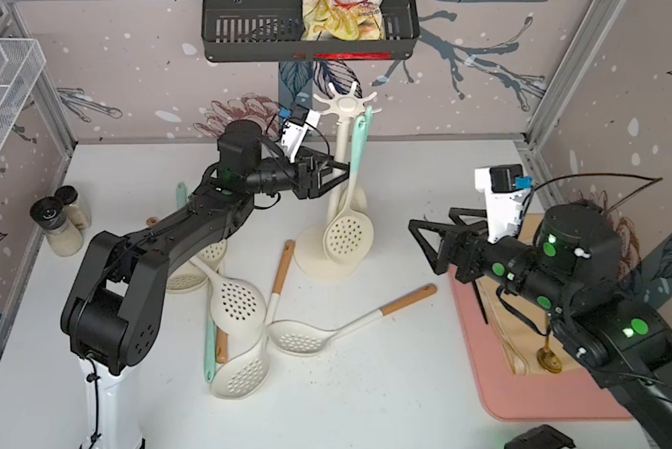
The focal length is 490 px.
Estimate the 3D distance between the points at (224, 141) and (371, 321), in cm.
46.1
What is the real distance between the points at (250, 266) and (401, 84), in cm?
57.2
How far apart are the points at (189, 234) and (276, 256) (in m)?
0.421
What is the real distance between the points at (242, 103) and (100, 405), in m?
0.793
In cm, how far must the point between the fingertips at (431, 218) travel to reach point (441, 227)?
8.4
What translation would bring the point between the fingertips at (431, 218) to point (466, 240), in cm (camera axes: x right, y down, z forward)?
1.0, 1.9, -10.1
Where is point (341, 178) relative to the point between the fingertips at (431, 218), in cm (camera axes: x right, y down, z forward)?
-10.9, -5.6, 11.6
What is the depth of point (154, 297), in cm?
52.8
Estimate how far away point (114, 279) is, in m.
0.569
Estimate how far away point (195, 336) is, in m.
0.910
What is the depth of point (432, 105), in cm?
123.0
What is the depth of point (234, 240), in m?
1.036
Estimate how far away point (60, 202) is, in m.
0.960
